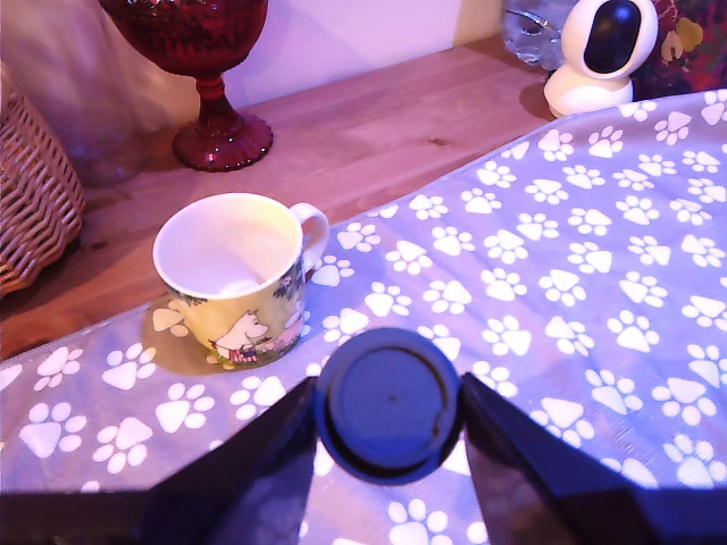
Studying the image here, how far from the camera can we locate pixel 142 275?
378 millimetres

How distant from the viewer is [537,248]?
393 millimetres

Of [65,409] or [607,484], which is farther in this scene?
[65,409]

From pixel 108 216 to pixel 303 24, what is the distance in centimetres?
27.0

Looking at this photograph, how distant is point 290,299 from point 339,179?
19.2 centimetres

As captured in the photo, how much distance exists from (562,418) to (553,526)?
0.249 meters

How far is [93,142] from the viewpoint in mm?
479

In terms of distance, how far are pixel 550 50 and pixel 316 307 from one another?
41.9 cm

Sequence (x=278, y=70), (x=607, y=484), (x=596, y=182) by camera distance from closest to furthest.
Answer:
(x=607, y=484) < (x=596, y=182) < (x=278, y=70)

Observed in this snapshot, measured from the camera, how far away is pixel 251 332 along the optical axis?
0.955ft

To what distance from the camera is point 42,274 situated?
0.378m

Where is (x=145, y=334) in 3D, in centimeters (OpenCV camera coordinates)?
(-14.5, 3.7, 33.8)

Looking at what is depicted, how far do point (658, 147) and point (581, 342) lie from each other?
251 mm

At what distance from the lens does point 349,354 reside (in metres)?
0.123

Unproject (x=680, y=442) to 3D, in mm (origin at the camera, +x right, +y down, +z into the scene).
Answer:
(177, 93, 291)

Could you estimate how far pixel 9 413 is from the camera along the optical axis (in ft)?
0.983

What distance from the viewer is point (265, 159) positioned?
0.474m

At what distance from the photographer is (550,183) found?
0.445 m

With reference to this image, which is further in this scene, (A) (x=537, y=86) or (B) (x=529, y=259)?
(A) (x=537, y=86)

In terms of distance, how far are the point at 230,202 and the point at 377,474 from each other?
236 millimetres

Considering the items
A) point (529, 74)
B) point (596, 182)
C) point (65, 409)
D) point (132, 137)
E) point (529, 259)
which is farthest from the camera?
point (529, 74)

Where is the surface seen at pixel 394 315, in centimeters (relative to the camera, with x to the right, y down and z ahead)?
(1.9, 2.6, 35.0)

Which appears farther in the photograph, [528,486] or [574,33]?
[574,33]
